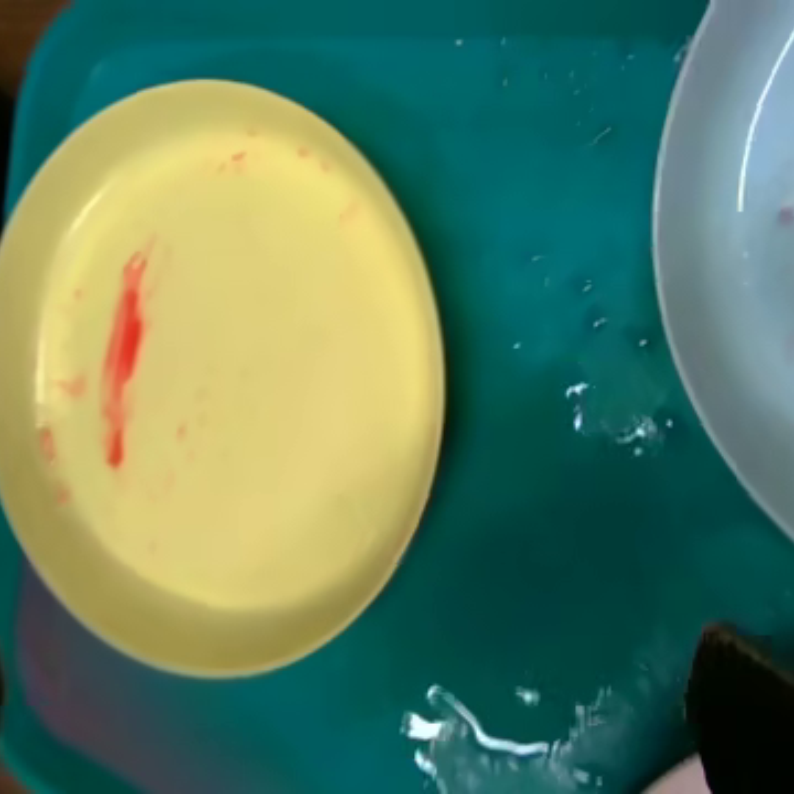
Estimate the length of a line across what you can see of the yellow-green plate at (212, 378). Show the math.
True span ≈ 18.6 cm
Opposite edges: (211, 80), (211, 678)
Span in pixels = 678 - 80 = 598 px
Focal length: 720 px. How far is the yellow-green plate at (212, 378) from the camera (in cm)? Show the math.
Depth = focal length · true span / span in pixels = 720 · 18.6 / 598 = 22.4 cm
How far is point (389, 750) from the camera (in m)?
0.223
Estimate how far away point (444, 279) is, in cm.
20.7
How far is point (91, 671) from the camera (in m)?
0.281
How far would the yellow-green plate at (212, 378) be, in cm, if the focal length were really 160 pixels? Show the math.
Depth = focal length · true span / span in pixels = 160 · 18.6 / 598 = 5.0 cm
